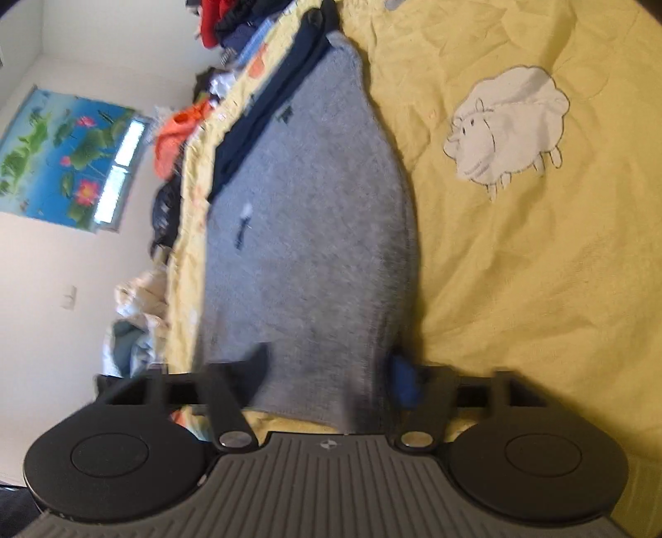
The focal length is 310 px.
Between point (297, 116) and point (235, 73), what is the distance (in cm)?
80.7

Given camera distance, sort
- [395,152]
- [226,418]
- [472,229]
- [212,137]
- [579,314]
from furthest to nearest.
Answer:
[212,137], [395,152], [472,229], [579,314], [226,418]

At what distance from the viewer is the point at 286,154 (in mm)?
322

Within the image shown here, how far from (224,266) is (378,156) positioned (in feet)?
1.022

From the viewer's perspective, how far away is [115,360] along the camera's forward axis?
79.1 cm

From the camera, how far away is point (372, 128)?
0.663ft

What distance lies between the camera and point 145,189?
2.185 meters

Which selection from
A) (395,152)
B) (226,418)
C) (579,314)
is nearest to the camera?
(226,418)

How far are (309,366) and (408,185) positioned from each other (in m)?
0.135

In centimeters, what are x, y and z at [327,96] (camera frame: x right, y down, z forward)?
(0.0, -18.2, 27.2)

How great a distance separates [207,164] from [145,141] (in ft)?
6.391

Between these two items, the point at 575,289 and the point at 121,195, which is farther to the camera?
the point at 121,195

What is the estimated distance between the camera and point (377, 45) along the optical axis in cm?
21.9

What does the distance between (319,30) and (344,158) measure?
243mm

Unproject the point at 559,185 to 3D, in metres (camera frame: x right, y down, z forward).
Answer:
(0.096, -0.038, 0.096)

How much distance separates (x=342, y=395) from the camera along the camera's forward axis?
17.1 cm

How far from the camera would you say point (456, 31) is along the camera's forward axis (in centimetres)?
14.4

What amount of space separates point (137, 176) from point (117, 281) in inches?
35.60

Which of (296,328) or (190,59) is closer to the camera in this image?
(296,328)

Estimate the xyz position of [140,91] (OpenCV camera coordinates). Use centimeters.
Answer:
(-179.7, -179.3, 216.6)

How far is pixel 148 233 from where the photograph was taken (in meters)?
2.178

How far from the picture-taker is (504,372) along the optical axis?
0.086 meters

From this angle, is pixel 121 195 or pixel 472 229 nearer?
pixel 472 229
